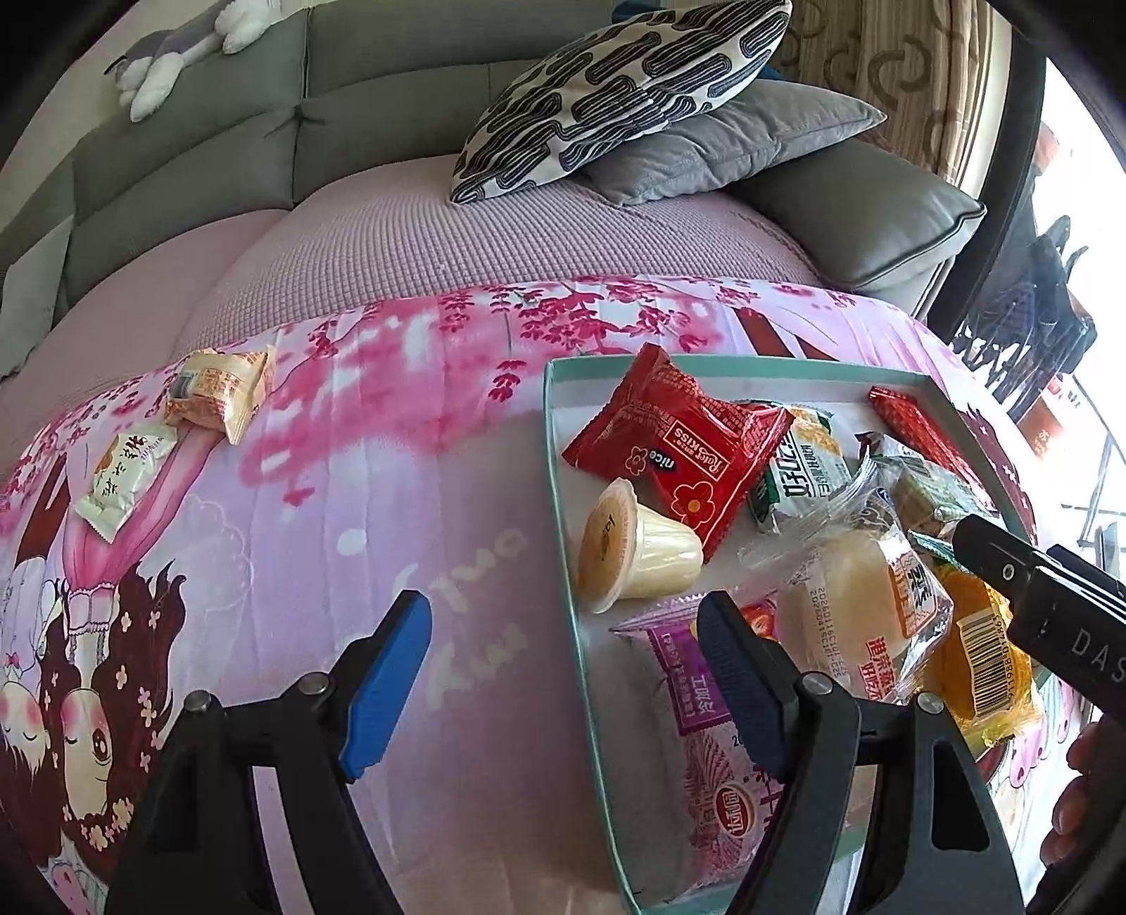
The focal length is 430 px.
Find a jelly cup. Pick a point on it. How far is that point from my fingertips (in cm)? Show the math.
Where the fingertips would meet: at (560, 597), depth ≈ 13.1 cm
Jelly cup: at (637, 550), depth ≈ 13.4 cm
Forward = object depth - fingertip depth = 13.4 - 13.1 = 0.3 cm
Right of the fingertips ≈ 2.4 cm
Down from the fingertips ≈ -1.4 cm
Straight-line distance = √(forward² + right² + down²) = √(0.3² + 2.4² + (-1.4)²) = 2.8 cm
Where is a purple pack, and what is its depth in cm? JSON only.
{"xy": [704, 759], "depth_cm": 10.0}
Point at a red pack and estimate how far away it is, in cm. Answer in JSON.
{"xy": [675, 443], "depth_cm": 16.0}
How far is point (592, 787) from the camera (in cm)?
12.3
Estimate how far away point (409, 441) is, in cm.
20.8
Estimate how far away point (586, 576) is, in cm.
15.8
